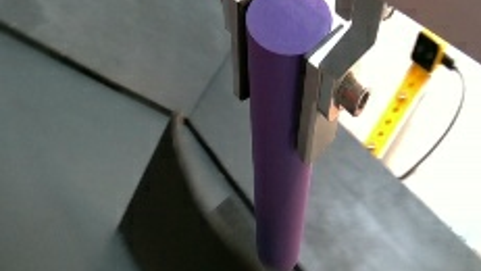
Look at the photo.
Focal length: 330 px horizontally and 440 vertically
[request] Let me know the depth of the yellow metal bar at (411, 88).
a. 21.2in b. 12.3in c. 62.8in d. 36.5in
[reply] a
